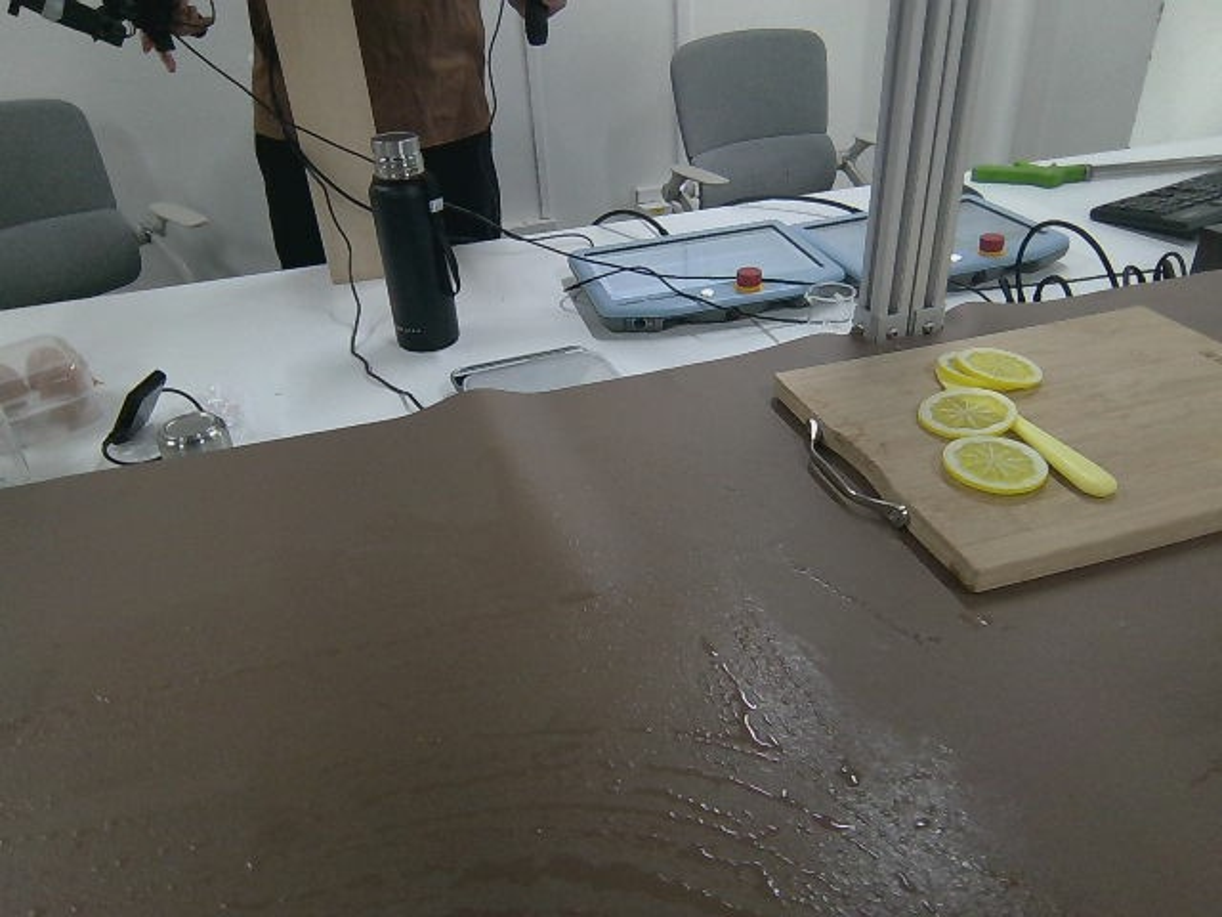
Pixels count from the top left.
(1) Does the black bottle seen at x=405, y=195 have a width larger than 0.029 meters? True or false?
Solution: true
(2) Give the depth of the black bottle seen at x=405, y=195 relative to the camera. [m]
Solution: It's roughly 0.903 meters from the lens.
(3) How much length does the black bottle seen at x=405, y=195 have (m)?
Solution: It's 0.230 meters long.
